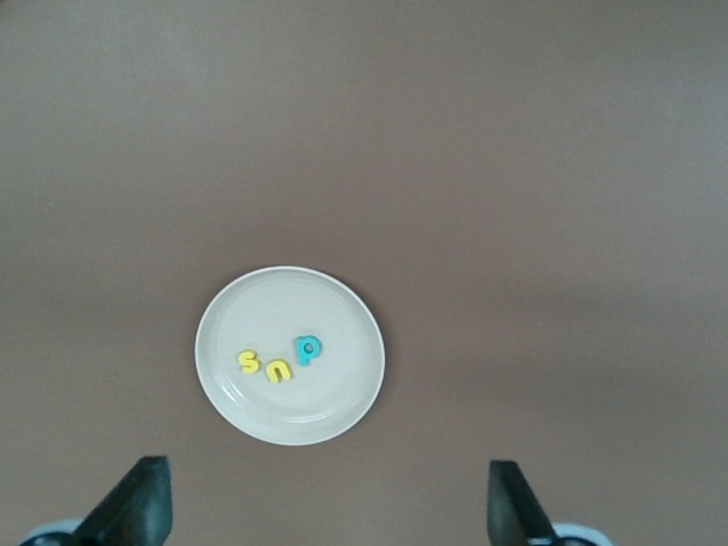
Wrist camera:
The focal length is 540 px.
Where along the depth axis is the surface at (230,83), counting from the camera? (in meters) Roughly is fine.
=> about 0.53 meters
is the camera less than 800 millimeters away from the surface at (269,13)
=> yep
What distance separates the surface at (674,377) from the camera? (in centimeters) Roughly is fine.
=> about 57 centimeters
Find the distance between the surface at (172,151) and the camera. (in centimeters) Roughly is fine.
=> about 55 centimeters
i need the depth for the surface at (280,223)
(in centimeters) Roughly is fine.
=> about 56 centimeters
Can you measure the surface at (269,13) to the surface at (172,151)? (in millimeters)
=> about 165 millimeters
